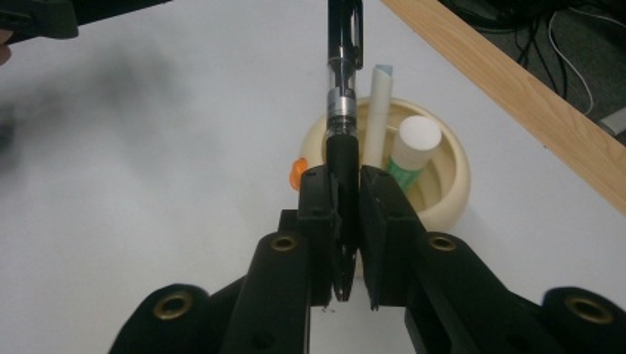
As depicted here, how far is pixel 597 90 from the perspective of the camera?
1.217 meters

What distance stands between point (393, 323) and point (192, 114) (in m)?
0.262

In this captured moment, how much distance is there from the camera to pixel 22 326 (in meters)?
0.225

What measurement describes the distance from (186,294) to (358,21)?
0.406ft

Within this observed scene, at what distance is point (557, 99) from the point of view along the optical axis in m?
0.369

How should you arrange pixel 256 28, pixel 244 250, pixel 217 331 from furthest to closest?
pixel 256 28 → pixel 244 250 → pixel 217 331

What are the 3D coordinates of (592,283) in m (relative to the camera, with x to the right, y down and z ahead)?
(0.217, 0.083, 0.247)

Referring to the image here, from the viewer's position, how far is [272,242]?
73mm

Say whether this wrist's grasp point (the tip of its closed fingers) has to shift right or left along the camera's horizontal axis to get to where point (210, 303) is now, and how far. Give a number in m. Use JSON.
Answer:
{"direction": "left", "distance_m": 0.028}

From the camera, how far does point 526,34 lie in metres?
1.371

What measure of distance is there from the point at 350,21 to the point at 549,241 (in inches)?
9.91

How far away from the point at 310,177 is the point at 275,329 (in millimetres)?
59

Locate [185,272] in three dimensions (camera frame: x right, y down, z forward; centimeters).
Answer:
(-9.7, 7.3, 24.5)

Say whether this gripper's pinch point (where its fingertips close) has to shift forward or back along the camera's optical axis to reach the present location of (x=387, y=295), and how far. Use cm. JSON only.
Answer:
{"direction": "back", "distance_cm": 3.4}

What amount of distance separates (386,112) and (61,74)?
1.173 ft

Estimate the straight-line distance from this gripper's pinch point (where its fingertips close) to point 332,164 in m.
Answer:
0.011

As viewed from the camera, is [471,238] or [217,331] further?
[471,238]

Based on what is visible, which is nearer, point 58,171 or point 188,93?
point 58,171

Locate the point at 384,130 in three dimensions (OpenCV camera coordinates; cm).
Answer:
(4.5, -2.9, 20.0)

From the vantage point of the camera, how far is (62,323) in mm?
226

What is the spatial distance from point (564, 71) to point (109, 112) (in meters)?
1.571

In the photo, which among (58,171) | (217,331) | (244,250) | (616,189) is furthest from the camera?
(616,189)

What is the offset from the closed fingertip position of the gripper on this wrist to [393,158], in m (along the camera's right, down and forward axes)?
(0.044, -0.018, 0.097)

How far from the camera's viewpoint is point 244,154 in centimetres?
29.8

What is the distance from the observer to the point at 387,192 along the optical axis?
88 mm

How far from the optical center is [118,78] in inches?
13.51

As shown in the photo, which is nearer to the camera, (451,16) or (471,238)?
(471,238)
